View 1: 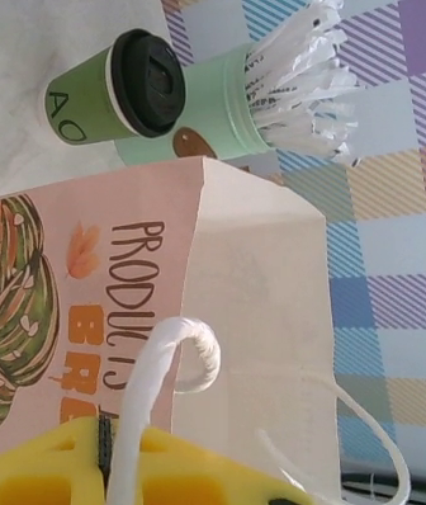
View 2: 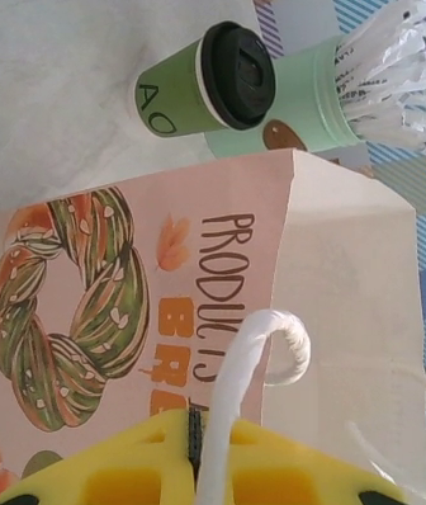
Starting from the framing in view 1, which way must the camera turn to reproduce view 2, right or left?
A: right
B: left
B

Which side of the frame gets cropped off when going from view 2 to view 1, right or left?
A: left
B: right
A

